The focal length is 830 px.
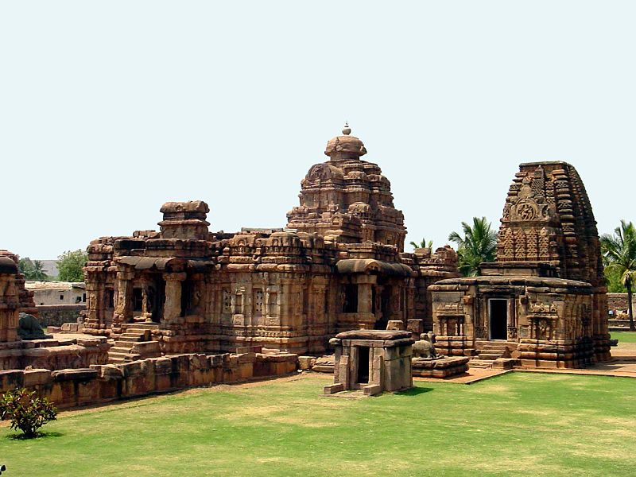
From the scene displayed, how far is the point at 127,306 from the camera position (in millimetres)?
31391

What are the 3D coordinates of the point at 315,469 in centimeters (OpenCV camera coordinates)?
(-4, 323, 1159)

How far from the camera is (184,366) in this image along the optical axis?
20.8 meters

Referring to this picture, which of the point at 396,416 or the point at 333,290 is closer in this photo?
the point at 396,416

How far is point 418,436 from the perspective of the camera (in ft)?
46.4

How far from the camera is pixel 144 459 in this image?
40.2 ft

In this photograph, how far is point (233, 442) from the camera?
13.8 m

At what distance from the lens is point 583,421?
16.0m

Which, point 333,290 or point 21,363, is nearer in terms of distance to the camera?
point 21,363

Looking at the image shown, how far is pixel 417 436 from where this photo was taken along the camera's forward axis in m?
14.2

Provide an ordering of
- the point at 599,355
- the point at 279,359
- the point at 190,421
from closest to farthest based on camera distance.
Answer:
the point at 190,421
the point at 279,359
the point at 599,355

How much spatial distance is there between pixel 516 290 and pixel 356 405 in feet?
36.5

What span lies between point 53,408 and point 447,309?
54.0 ft

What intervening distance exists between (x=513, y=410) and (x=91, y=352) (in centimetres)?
1552

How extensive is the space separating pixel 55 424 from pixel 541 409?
9902 mm

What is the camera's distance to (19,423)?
13.9 meters

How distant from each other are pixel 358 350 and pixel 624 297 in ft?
123

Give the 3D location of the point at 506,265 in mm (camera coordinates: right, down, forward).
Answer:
(6726, 977, 29516)

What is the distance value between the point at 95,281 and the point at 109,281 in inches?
24.4

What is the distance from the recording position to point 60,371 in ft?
56.7

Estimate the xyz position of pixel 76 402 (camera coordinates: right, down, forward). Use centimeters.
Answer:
(-509, 346, 1747)

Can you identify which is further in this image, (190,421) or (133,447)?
(190,421)

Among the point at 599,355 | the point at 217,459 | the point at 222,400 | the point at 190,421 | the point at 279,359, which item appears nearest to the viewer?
the point at 217,459
